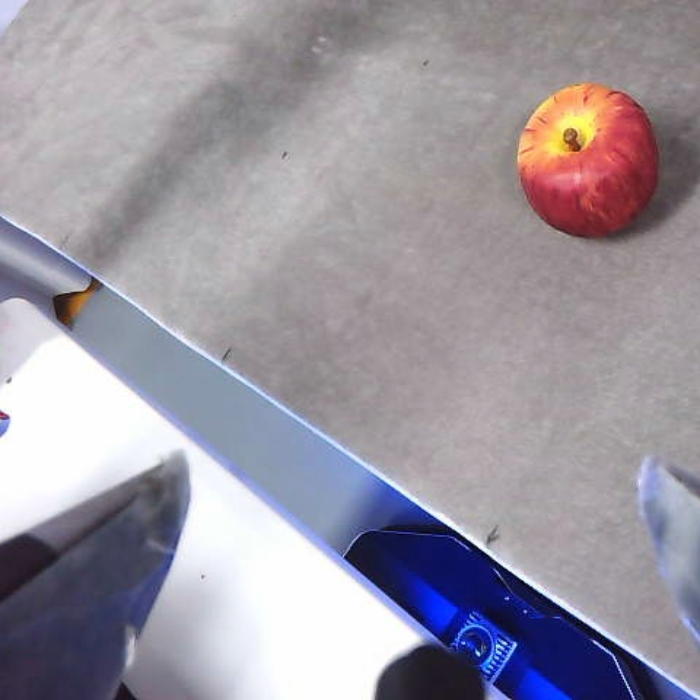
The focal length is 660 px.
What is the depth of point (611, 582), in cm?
30.5
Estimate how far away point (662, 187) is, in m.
0.367
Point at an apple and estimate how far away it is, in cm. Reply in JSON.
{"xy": [588, 149], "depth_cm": 32.2}
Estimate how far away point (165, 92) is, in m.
0.581
